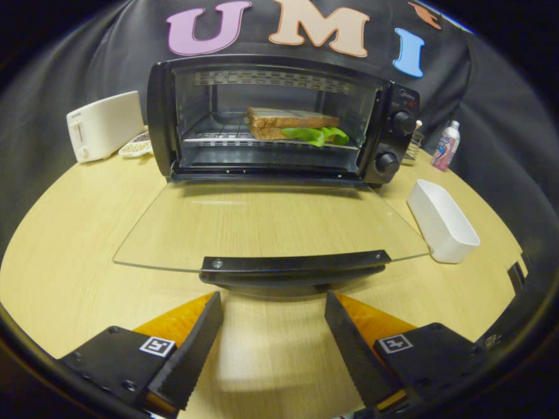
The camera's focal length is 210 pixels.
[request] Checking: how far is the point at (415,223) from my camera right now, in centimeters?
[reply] 26.4cm
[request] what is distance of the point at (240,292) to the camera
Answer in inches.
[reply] 5.5in
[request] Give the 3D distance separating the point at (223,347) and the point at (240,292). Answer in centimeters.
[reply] 5.4cm
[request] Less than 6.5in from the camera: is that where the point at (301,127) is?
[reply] no
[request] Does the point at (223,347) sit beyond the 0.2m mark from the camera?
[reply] no
